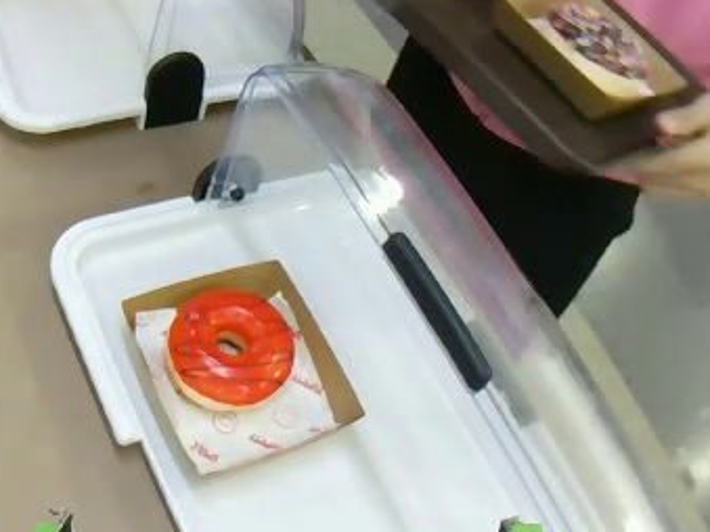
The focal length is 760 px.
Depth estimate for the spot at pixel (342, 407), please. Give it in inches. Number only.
21
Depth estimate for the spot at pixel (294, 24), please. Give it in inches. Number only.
27
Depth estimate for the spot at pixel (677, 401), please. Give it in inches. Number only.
77
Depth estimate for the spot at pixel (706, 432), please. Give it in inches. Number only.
76
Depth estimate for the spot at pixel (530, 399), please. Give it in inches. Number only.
15
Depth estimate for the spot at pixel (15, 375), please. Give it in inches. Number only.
19
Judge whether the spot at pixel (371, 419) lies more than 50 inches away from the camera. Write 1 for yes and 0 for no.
0
